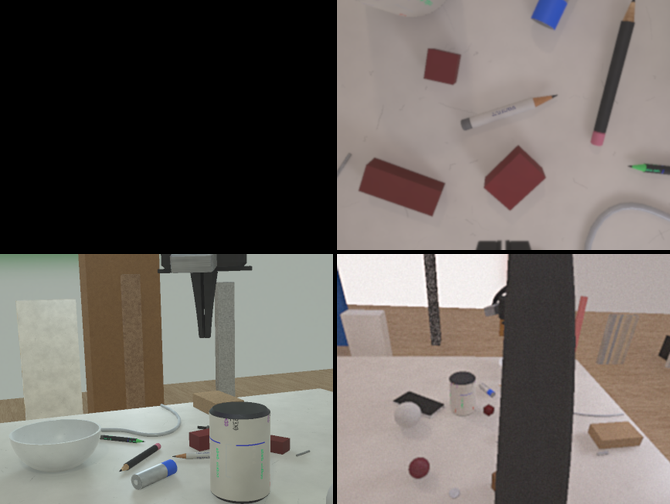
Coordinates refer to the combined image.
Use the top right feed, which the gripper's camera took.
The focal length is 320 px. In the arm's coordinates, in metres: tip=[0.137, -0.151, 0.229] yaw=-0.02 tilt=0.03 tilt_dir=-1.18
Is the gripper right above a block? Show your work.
Block: pixel (514, 178)
Going straight down, the gripper lands at: (500, 124)
Offset right in the image ≈ 0.011 m
Offset up in the image ≈ -0.041 m
Image right, in the arm's axes = (cos(yaw), sin(yaw)) = (cos(-0.02), sin(-0.02)) = (1.000, -0.020)
Image up, in the arm's axes = (-sin(yaw), cos(yaw)) = (0.020, 1.000)
Move = offset right × image right + offset up × image up = 0.011 × (1.000, -0.020) + (-0.041) × (0.020, 1.000) = (0.010, -0.041) m
Target = tip + move = (0.137, -0.151) + (0.010, -0.041) = (0.147, -0.192) m
Distance to move = √(0.010² + (-0.041)²) = 0.042 m
Lined up (within 0.02 m)? 0.042 ≥ 0.02, so no
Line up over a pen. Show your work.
Pen: pixel (614, 74)
Going straight down, the gripper lands at: (500, 124)
Offset right in the image ≈ 0.092 m
Offset up in the image ≈ 0.043 m
Image right, in the arm's axes = (cos(yaw), sin(yaw)) = (cos(-0.02), sin(-0.02)) = (1.000, -0.020)
Image up, in the arm's axes = (-sin(yaw), cos(yaw)) = (0.020, 1.000)
Move = offset right × image right + offset up × image up = 0.092 × (1.000, -0.020) + 0.043 × (0.020, 1.000) = (0.093, 0.041) m
Target = tip + move = (0.137, -0.151) + (0.093, 0.041) = (0.230, -0.110) m
Distance to move = √(0.093² + 0.041²) = 0.102 m
Lined up before moving (within 0.02 m)? 0.102 ≥ 0.02, so no
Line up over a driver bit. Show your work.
Driver bit: pixel (341, 167)
Going straight down, the gripper lands at: (500, 124)
Offset right in the image ≈ -0.142 m
Offset up in the image ≈ -0.038 m
Image right, in the arm's axes = (cos(yaw), sin(yaw)) = (cos(-0.02), sin(-0.02)) = (1.000, -0.020)
Image up, in the arm's axes = (-sin(yaw), cos(yaw)) = (0.020, 1.000)
Move = offset right × image right + offset up × image up = -0.142 × (1.000, -0.020) + (-0.038) × (0.020, 1.000) = (-0.143, -0.035) m
Target = tip + move = (0.137, -0.151) + (-0.143, -0.035) = (-0.006, -0.186) m
Distance to move = √((-0.143)² + (-0.035)²) = 0.147 m
Lined up before moving (within 0.02 m)? 0.147 ≥ 0.02, so no
